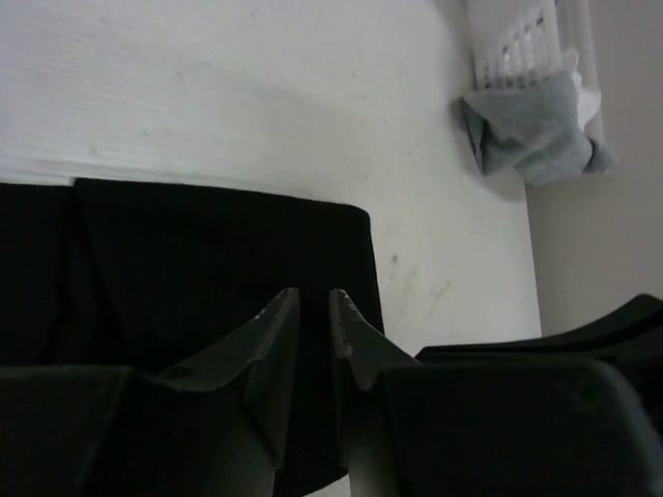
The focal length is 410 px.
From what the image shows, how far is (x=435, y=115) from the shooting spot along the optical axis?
17.03 inches

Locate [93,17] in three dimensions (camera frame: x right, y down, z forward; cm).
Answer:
(-11.0, -11.3, 19.1)

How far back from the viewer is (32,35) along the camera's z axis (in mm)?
172

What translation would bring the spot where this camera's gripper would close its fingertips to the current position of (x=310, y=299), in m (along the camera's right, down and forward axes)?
(-0.004, 0.012, 0.105)

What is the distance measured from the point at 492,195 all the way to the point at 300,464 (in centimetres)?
42.4

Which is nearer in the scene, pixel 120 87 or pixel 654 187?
pixel 120 87

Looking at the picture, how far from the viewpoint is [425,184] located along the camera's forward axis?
40.3 cm

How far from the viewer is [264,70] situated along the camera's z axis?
26.5cm

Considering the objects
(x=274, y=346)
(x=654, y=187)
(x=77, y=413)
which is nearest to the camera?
(x=77, y=413)

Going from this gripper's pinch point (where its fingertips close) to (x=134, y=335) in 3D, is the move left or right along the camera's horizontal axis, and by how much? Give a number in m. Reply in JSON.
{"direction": "left", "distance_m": 0.078}

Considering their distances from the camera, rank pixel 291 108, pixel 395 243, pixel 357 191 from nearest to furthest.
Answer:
pixel 291 108
pixel 357 191
pixel 395 243

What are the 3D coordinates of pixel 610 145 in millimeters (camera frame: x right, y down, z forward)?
(428, -162, 596)

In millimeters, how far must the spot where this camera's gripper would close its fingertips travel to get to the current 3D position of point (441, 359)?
83

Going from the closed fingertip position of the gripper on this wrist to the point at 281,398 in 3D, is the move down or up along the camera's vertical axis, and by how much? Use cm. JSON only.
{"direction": "down", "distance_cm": 2.0}

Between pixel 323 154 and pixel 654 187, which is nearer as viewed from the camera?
pixel 323 154

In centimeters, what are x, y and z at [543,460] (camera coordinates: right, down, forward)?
(1.6, 1.5, 2.9)

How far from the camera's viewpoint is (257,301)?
0.735 feet

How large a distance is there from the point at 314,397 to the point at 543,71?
425 millimetres

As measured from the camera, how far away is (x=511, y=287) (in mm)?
548

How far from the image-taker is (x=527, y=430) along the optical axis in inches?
1.21

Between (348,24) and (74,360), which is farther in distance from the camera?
(348,24)

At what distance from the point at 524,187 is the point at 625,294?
0.715ft

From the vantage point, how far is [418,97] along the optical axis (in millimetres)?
409

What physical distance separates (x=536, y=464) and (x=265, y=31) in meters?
0.30

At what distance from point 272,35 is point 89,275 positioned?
0.657 ft

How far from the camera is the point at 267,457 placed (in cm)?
7.9

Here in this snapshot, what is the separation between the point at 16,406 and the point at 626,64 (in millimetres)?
774
